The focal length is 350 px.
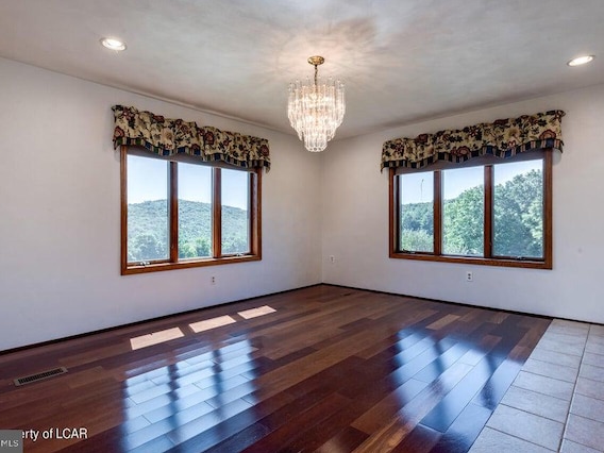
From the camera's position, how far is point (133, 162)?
12.6 feet

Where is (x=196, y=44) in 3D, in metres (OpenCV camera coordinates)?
(-0.86, -1.48, 2.78)

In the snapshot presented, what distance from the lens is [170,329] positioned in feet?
11.9

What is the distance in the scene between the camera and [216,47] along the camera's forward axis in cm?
283

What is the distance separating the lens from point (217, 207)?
4.69 metres

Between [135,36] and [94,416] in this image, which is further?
[135,36]

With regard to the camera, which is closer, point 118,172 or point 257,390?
point 257,390

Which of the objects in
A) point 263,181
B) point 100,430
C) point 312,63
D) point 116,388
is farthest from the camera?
point 263,181

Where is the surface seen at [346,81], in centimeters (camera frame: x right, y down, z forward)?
(45, -149, 357)

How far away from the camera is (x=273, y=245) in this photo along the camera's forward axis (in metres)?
5.39

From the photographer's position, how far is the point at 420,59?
10.2 ft

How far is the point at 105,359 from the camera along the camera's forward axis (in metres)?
2.81

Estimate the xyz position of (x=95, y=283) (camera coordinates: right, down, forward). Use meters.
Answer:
(-2.13, 0.58, 3.48)

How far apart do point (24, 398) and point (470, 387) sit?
297 centimetres

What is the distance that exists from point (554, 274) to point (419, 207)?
5.97 feet

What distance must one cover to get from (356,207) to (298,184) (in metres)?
1.05

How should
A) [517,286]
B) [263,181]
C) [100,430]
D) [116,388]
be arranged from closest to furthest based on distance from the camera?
[100,430] → [116,388] → [517,286] → [263,181]

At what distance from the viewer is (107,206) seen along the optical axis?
3.57 metres

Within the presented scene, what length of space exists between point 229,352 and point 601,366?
2.98 metres

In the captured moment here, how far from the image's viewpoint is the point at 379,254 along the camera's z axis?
553 centimetres

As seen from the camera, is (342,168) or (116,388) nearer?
(116,388)

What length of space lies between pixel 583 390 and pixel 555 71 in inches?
113

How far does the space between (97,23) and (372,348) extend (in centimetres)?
341
